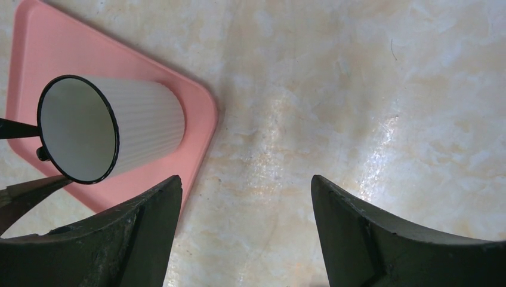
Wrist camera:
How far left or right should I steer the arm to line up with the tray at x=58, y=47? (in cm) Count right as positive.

-24.4

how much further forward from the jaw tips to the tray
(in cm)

22.5

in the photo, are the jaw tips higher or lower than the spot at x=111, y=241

higher

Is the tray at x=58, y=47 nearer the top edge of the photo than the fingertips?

yes

